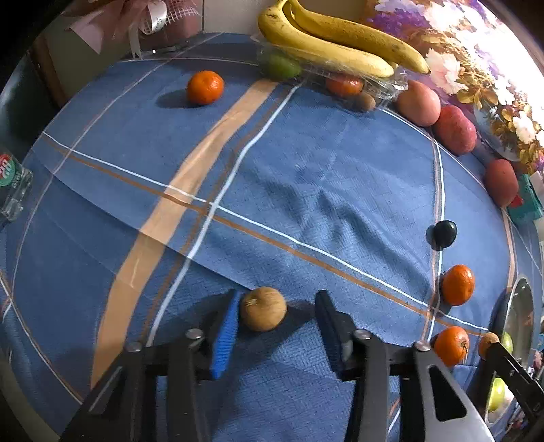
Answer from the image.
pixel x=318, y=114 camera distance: 7.3 inches
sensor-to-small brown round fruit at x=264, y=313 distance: 4.3 inches
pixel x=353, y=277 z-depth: 5.4 inches
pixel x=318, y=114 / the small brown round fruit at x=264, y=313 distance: 7.6 inches
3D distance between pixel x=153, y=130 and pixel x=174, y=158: 2.2 inches
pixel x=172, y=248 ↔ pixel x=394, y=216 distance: 6.9 inches
